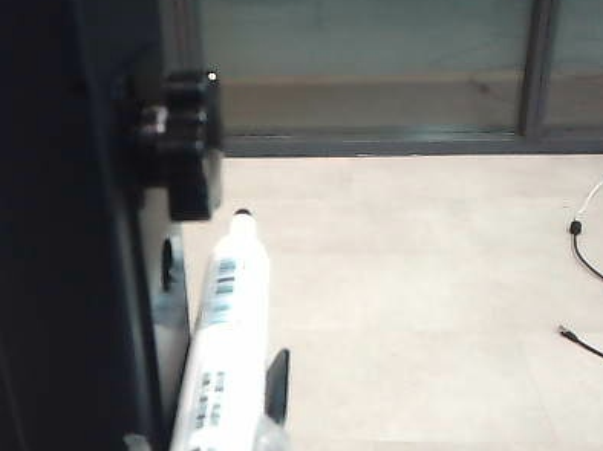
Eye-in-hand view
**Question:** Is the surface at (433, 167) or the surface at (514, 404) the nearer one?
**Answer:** The surface at (514, 404)

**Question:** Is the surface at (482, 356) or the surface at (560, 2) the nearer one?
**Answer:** The surface at (482, 356)

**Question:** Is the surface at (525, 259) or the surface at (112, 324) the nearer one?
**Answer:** The surface at (112, 324)

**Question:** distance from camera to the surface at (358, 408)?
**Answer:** 1.28 meters

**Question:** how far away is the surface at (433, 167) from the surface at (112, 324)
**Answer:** 2.12 meters

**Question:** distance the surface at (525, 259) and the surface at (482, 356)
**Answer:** 0.40 meters

